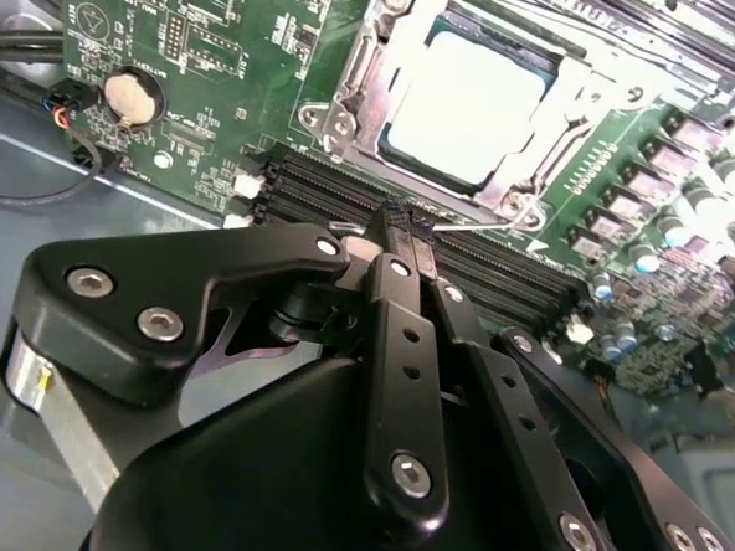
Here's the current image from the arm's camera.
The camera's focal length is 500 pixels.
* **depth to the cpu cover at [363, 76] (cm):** 16
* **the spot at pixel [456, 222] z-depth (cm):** 20
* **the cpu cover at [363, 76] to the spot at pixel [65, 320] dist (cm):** 13
